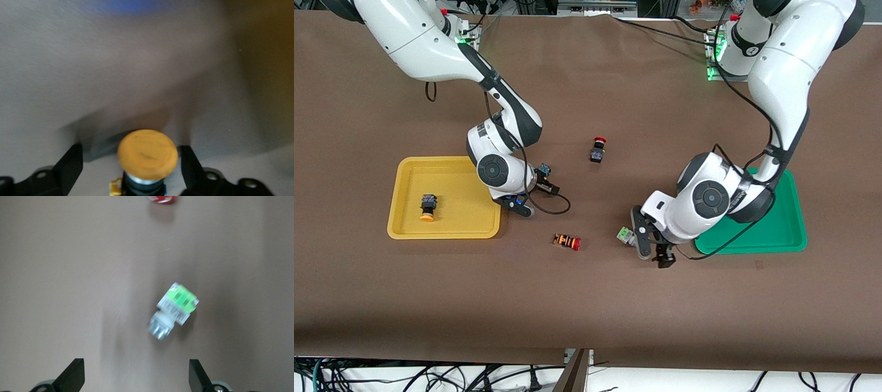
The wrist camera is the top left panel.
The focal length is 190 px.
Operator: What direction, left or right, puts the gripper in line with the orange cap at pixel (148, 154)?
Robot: right
